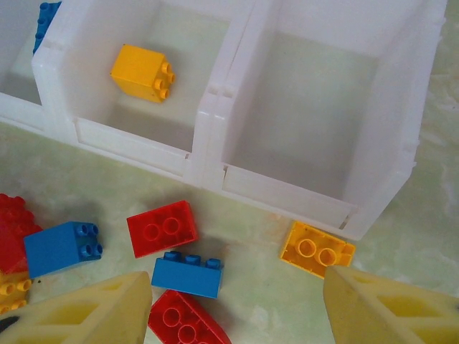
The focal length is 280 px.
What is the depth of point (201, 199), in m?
0.240
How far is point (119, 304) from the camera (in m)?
0.070
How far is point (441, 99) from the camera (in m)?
0.249
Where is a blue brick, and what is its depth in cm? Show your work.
Position in the image: (62, 246)
Endpoints: (56, 227), (67, 267)
Span in pixels = sqrt((67 - 56)^2 + (267 - 227)^2) = 41 px
Real span: about 3.1 cm
Depth = focal length * real span / span in pixels = 280 * 3.1 / 41 = 21.2 cm
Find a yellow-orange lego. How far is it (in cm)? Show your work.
Position in the image: (142, 73)
Endpoints: (113, 65), (173, 82)
Span in pixels = sqrt((173 - 113)^2 + (82 - 65)^2) = 62 px
Real span: about 5.1 cm
Depth = focal length * real span / span in pixels = 280 * 5.1 / 62 = 23.0 cm
